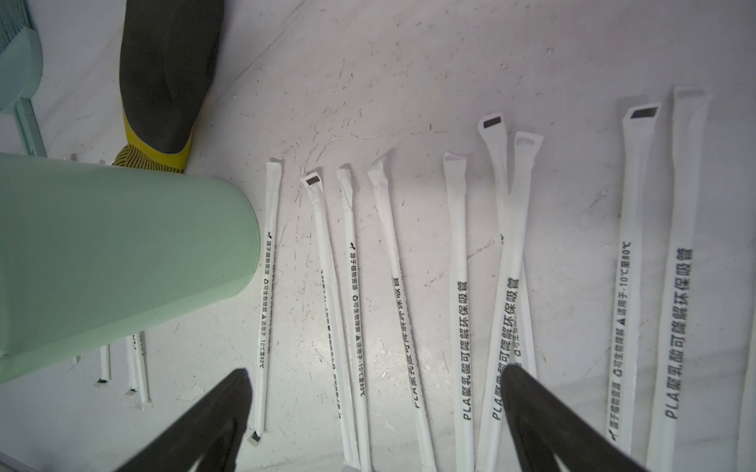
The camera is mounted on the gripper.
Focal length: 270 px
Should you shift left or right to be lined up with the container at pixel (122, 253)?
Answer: Left
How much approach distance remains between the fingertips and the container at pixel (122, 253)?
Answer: 5.3 cm
